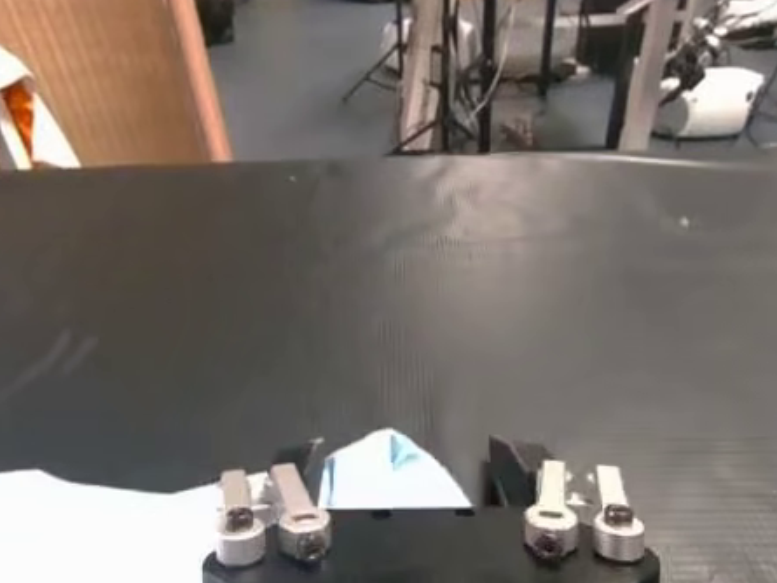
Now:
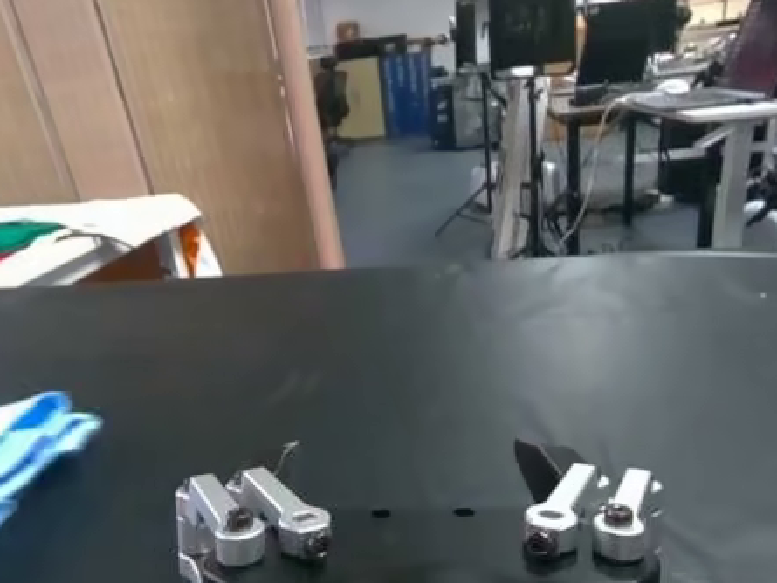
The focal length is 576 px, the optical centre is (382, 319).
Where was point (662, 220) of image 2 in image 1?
[577, 93]
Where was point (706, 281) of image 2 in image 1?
[616, 197]
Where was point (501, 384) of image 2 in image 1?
[342, 354]
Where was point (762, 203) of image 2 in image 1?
[677, 81]
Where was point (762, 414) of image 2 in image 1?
[670, 408]
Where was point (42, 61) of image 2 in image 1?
out of view
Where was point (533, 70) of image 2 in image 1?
out of view
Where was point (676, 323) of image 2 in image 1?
[576, 259]
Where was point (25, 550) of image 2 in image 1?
out of view
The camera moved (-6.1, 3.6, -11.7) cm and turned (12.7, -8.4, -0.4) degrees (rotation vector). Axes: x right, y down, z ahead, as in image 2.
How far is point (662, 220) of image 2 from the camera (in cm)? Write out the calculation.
Match in image 1: (577, 93)
Lens distortion: small
With the camera's turn undone = (577, 93) rotated by (-12.7, 8.4, 0.4) degrees = (663, 223)
Shift in y = 223 - 220 = 3 px, too small to triangulate
Estimated depth ≈ 317.1 cm
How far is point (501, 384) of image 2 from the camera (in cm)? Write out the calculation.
Match in image 1: (342, 354)
Lens distortion: small
With the camera's turn undone = (342, 354) rotated by (-12.7, 8.4, 0.4) degrees = (426, 486)
Shift in y = 486 - 384 = 102 px
Pixels from centre = 486 - 319 = 167 px
Depth = (focal length * move down - pixels from centre * move ahead) / shift = (576 * 3.6 - 167 * (-11.7)) / 102 = (2073.6 - (-1953.9)) / 102 = 4027.5 / 102 = 39.5 cm
